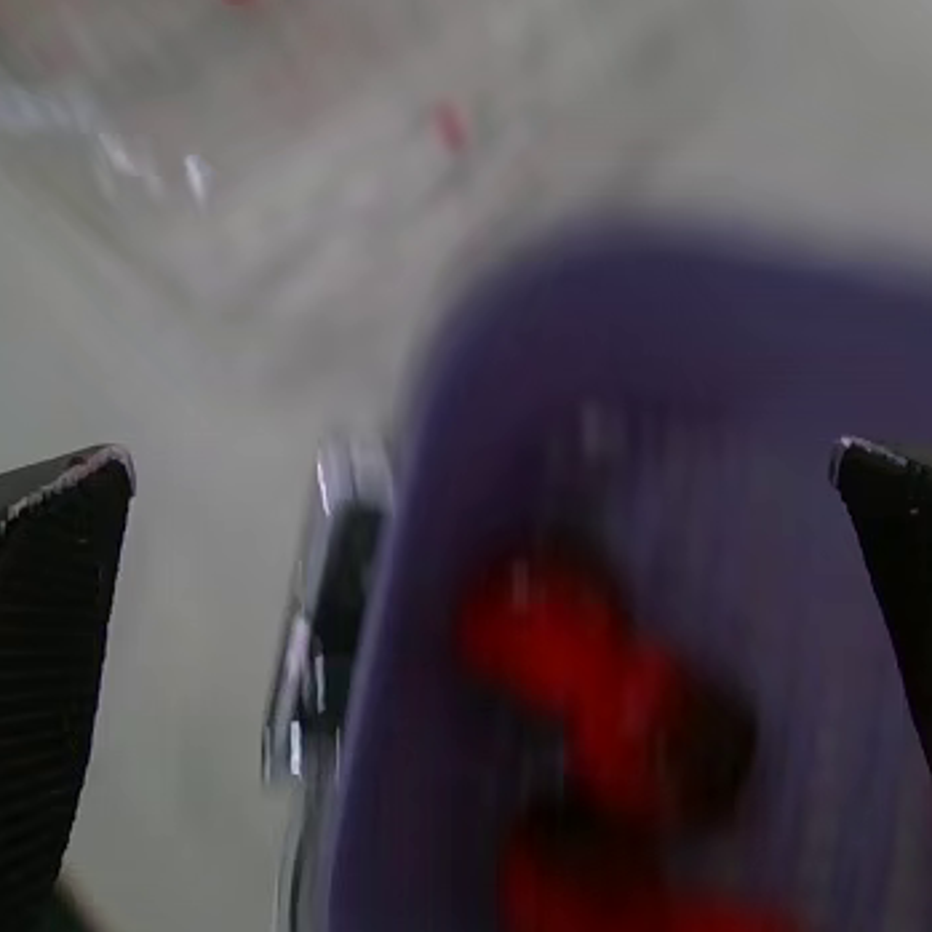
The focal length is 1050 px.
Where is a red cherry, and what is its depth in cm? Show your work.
Position in the image: (580, 882)
Endpoints: (500, 895), (663, 895)
Size in the image = 663 - 500 = 163 px
Real size ≈ 2.8 cm
Depth = focal length × real size / size in the image = 1050 × 2.8 / 163 = 18.0 cm
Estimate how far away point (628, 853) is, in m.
0.18
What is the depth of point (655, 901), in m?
0.18
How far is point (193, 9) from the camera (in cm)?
25.2
